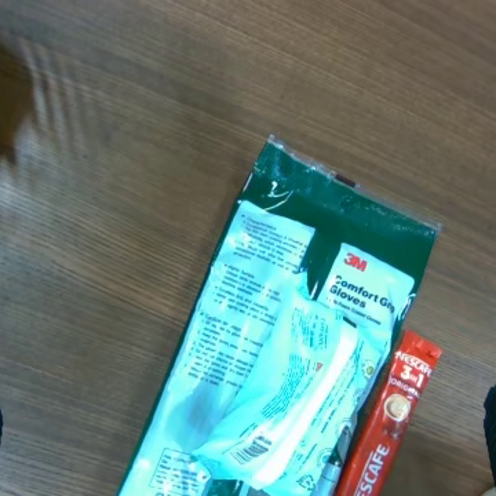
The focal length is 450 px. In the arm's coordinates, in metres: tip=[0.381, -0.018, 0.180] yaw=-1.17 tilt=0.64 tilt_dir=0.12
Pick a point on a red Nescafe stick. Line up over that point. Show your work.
Red Nescafe stick: pixel (367, 467)
Going straight down, the gripper lands at: (192, 349)
Offset right in the picture ~ 0.112 m
Offset up in the picture ~ -0.076 m
Picture right, in the arm's axes = (cos(yaw), sin(yaw)) = (cos(-1.17), sin(-1.17)) = (0.390, -0.921)
Picture up, in the arm's axes = (-sin(yaw), cos(yaw)) = (0.921, 0.390)
Move = offset right * picture right + offset up * picture up = 0.112 * (0.390, -0.921) + (-0.076) * (0.921, 0.390) = (-0.026, -0.133) m
Target = tip + move = (0.381, -0.018) + (-0.026, -0.133) = (0.355, -0.151) m
Distance to move = sqrt((-0.026)**2 + (-0.133)**2) = 0.136 m
Lined up to begin with (within 0.02 m)? 0.136 >= 0.02, so no
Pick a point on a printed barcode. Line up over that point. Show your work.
Printed barcode: pixel (259, 447)
Going straight down, the gripper lands at: (192, 349)
Offset right in the picture ~ 0.035 m
Offset up in the picture ~ -0.050 m
Picture right, in the arm's axes = (cos(yaw), sin(yaw)) = (cos(-1.17), sin(-1.17)) = (0.390, -0.921)
Picture up, in the arm's axes = (-sin(yaw), cos(yaw)) = (0.921, 0.390)
Move = offset right * picture right + offset up * picture up = 0.035 * (0.390, -0.921) + (-0.050) * (0.921, 0.390) = (-0.032, -0.052) m
Target = tip + move = (0.381, -0.018) + (-0.032, -0.052) = (0.349, -0.070) m
Distance to move = sqrt((-0.032)**2 + (-0.052)**2) = 0.061 m
Lined up to begin with (within 0.02 m)? 0.061 >= 0.02, so no
